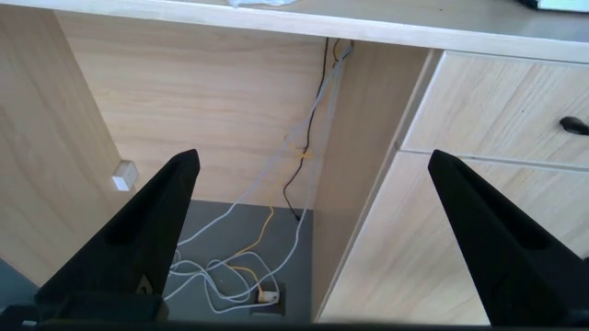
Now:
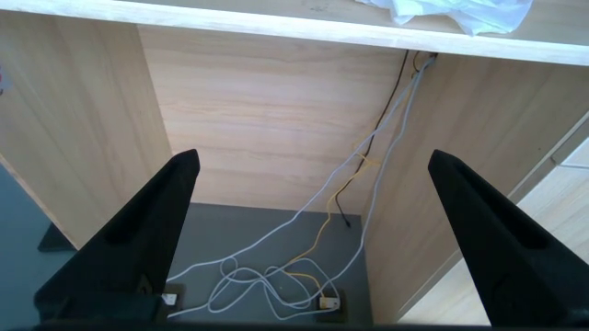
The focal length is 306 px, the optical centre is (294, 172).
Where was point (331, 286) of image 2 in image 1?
[272, 279]
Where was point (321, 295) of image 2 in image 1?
[259, 289]
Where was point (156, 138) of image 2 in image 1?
[90, 128]
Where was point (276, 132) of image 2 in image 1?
[213, 124]
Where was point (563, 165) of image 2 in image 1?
[403, 150]
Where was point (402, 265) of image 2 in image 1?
[326, 259]
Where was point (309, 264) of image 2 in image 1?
[253, 257]
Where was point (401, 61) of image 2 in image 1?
[323, 50]
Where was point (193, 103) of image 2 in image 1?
[126, 93]
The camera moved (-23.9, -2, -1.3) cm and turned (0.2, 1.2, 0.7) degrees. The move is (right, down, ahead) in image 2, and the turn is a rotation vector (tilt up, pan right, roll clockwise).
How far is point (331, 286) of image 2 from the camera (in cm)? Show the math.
Same point in image 1: (272, 279)
Lens distortion: small
With the camera's turn undone = (272, 279) rotated by (-0.2, -1.2, -0.7) degrees = (267, 281)
Parallax in x = 267 - 331 = -64 px
Pixels from centre = 267 - 294 = -27 px
Depth = (focal length * move right - pixels from centre * move ahead) / parallax = (306 * (-23.9) - (-27) * (-1.3)) / (-64) = (-7313.4 - 35.1) / (-64) = -7348.5 / (-64) = 114.8 cm
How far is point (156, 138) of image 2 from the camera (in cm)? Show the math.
Same point in image 1: (90, 128)
Lens distortion: small
With the camera's turn undone = (90, 128) rotated by (-0.2, -1.2, -0.7) degrees = (80, 131)
Parallax in x = 80 - 156 = -76 px
Pixels from centre = 80 - 294 = -214 px
Depth = (focal length * move right - pixels from centre * move ahead) / parallax = (306 * (-23.9) - (-214) * (-1.3)) / (-76) = (-7313.4 - 278.2) / (-76) = -7591.6 / (-76) = 99.9 cm
